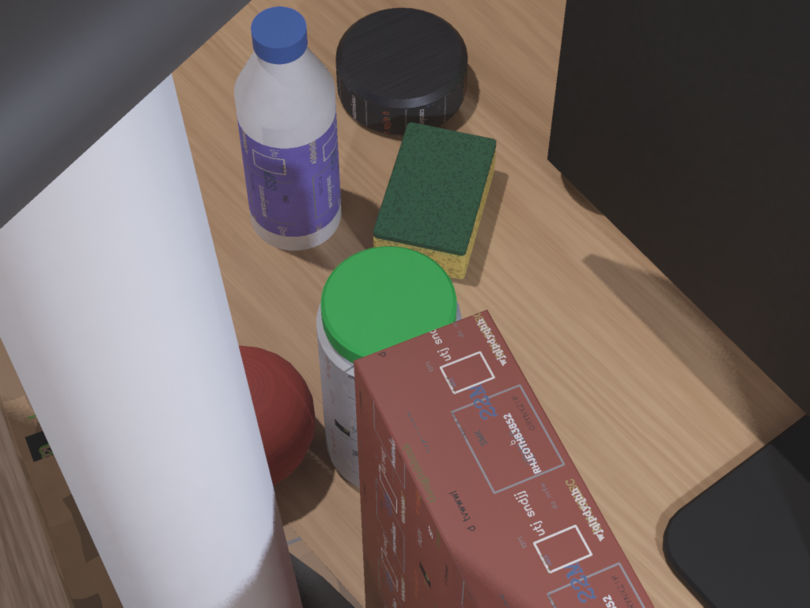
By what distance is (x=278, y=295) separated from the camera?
1.003 meters

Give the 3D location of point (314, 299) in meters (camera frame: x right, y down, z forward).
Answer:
(-0.055, -0.003, 1.002)

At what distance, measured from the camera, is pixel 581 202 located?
3.416 ft

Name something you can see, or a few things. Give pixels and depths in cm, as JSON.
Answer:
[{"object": "bottle", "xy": [288, 134], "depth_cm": 92.5}]

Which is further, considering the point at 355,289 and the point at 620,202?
the point at 620,202

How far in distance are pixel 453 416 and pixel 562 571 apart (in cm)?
7.4

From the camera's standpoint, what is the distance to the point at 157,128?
0.434 m

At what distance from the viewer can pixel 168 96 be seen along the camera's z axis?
441 mm

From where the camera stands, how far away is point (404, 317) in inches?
32.22

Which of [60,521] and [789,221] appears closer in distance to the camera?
[789,221]

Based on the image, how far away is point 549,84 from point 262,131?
0.809ft

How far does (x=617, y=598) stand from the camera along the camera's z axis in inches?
23.06

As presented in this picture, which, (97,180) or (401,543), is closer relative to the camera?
(97,180)

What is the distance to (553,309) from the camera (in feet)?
3.275

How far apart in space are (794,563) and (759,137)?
26.1 cm

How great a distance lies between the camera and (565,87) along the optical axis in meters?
0.888

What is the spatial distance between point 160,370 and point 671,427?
513 millimetres

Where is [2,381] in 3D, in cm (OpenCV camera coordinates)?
(-23.6, 4.6, 97.1)
